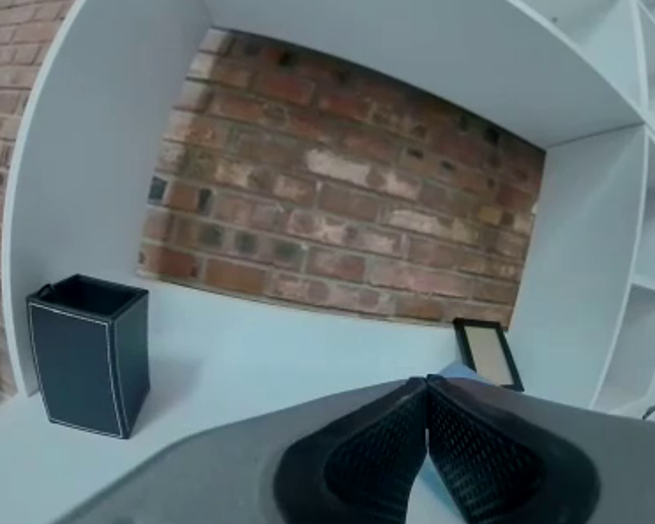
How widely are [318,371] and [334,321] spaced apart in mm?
81

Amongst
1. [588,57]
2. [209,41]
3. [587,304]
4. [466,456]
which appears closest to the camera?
[466,456]

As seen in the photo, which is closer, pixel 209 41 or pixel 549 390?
pixel 549 390

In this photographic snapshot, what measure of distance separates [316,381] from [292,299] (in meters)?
0.159

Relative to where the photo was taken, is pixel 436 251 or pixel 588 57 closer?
pixel 588 57

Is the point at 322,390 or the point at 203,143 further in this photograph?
the point at 203,143

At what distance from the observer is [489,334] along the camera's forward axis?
0.437 m

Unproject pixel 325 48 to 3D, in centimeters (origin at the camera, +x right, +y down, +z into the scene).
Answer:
(-2.4, -33.9, 36.6)

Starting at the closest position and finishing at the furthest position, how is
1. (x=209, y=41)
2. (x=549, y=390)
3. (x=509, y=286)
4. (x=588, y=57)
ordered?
(x=588, y=57) < (x=549, y=390) < (x=209, y=41) < (x=509, y=286)

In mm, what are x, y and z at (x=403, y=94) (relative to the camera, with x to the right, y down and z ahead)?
(130, -328, 449)

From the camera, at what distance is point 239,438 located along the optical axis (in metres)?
0.071

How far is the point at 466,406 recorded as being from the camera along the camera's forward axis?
7.4cm

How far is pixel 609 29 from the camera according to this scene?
0.199 m

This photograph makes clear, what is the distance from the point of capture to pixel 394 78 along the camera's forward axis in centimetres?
44.3

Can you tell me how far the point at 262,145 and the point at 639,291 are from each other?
2.735 ft

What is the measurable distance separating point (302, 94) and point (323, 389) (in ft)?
1.621

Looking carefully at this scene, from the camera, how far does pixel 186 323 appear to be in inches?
16.30

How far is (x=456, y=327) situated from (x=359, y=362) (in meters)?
0.186

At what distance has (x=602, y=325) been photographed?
0.806 ft

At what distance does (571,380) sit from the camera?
0.283 metres

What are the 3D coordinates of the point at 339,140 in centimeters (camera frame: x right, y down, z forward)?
(1.4, -21.9, 46.2)

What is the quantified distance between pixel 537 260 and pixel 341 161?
42.0 centimetres

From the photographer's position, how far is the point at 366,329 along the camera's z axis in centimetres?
43.9
